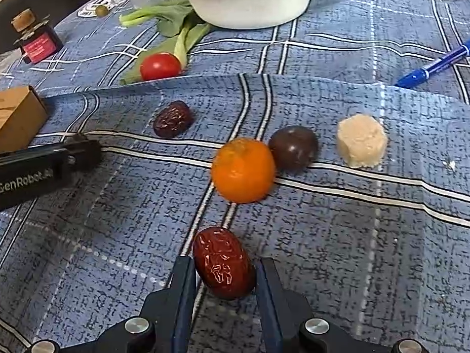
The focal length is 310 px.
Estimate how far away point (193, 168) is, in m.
0.18
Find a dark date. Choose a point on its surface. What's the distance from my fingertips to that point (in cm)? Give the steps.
Where the fingertips would meet: at (224, 270), depth ≈ 12.9 cm
Dark date: at (225, 268), depth ≈ 11.7 cm
Forward = object depth - fingertip depth = 11.7 - 12.9 = -1.2 cm
Right of the fingertips ≈ 0.0 cm
Down from the fingertips ≈ -0.4 cm
Total distance = √(forward² + right² + down²) = √((-1.2)² + 0.0² + (-0.4)²) = 1.3 cm
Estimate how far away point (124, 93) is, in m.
0.24
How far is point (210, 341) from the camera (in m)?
0.12
